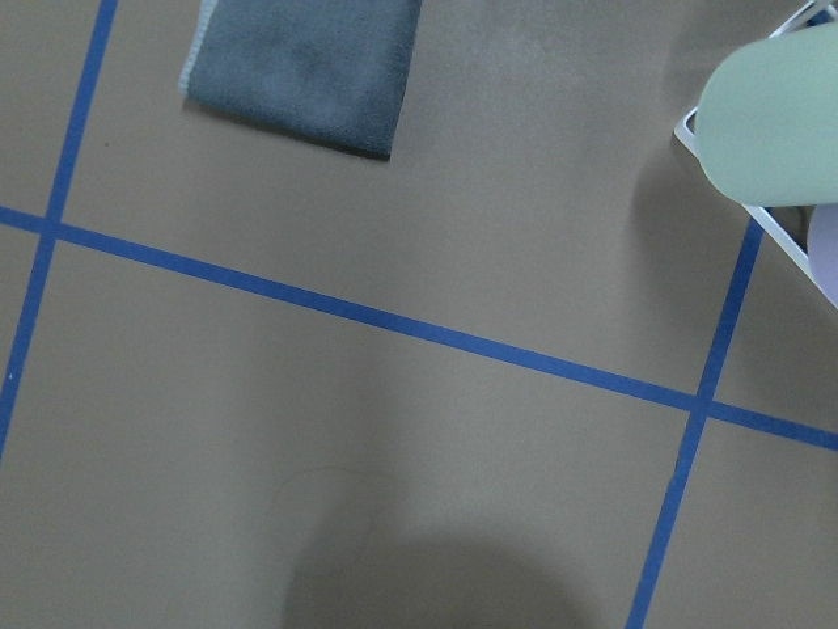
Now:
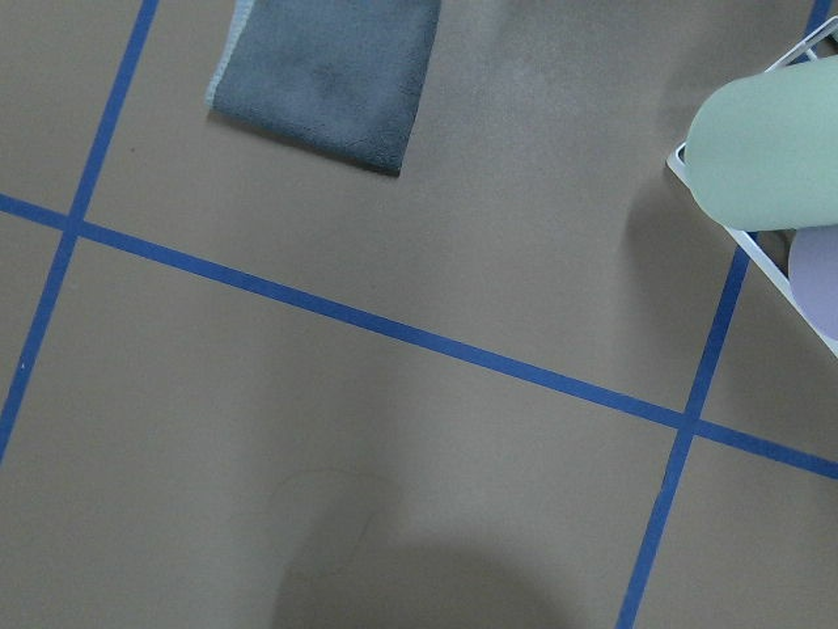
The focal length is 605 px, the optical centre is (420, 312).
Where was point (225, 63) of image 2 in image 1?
[198, 46]
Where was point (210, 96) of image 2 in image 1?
[184, 83]
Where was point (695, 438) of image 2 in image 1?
[709, 420]
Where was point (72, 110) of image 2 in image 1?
[40, 105]
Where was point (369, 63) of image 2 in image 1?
[352, 39]
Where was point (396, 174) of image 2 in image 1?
[385, 158]
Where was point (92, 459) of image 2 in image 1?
[89, 468]
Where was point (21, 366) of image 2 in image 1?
[9, 376]
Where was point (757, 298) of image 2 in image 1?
[772, 274]
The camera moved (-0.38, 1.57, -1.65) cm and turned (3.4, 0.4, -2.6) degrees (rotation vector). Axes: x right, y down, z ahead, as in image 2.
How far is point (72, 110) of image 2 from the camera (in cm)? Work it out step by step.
Same point in image 1: (40, 105)
Lens distortion: small
Without the rotation = (40, 105) rotated by (-3.4, -0.4, 2.6) degrees = (50, 127)
Shift in x = 50 - 72 = -22 px
Pixels from centre = 50 - 420 = -370 px
Depth = (focal length · move right - pixels from centre · move ahead) / shift = (605 · (-0.38) - (-370) · (-1.65)) / (-22) = (-229.9 - 610.5) / (-22) = -840.4 / (-22) = 38.2 cm
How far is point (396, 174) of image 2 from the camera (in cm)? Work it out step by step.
Same point in image 1: (385, 158)
Lens distortion: small
Without the rotation = (385, 158) rotated by (-3.4, -0.4, 2.6) degrees = (387, 194)
Shift in y = 194 - 174 = 20 px
Pixels from centre = 194 - 312 = -118 px
Depth = (focal length · move down - pixels from centre · move ahead) / shift = (605 · 1.57 - (-118) · (-1.65)) / 20 = (949.85 - 194.7) / 20 = 755.15 / 20 = 37.8 cm
